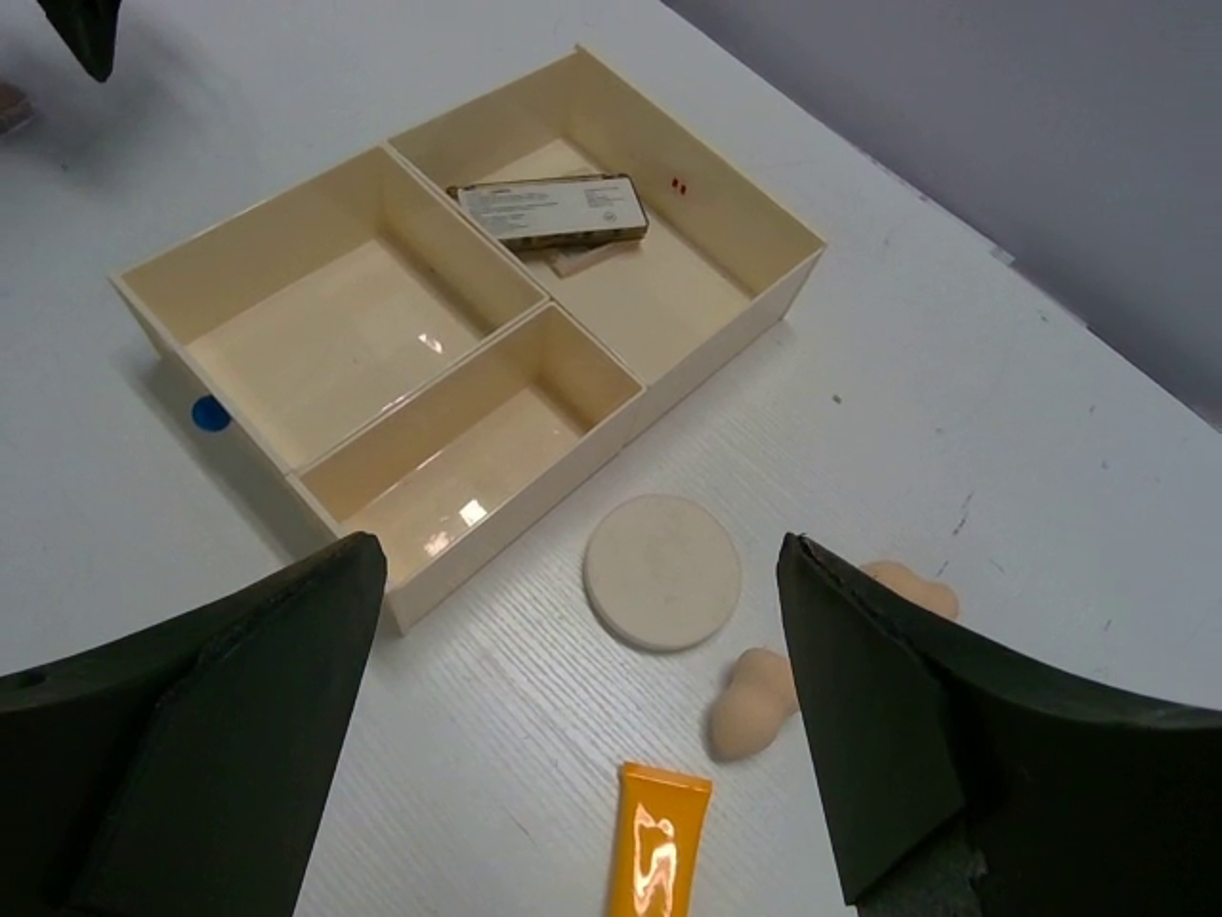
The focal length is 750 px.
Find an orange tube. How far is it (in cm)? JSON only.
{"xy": [653, 841], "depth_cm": 35.4}
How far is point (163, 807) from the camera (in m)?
0.077
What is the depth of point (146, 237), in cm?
46.8
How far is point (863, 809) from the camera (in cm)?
10.2
